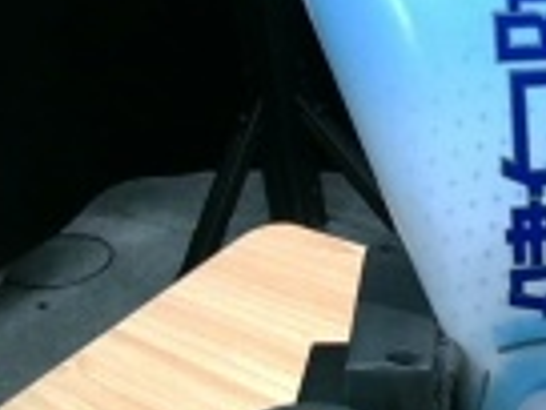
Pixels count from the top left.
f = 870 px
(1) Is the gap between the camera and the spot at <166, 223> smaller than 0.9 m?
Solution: no
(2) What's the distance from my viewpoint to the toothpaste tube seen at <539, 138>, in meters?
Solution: 0.075
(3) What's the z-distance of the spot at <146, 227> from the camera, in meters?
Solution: 1.902
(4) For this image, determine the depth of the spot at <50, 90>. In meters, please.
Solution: 1.564
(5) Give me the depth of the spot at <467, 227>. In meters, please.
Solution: 0.078
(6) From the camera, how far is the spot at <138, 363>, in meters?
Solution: 0.485
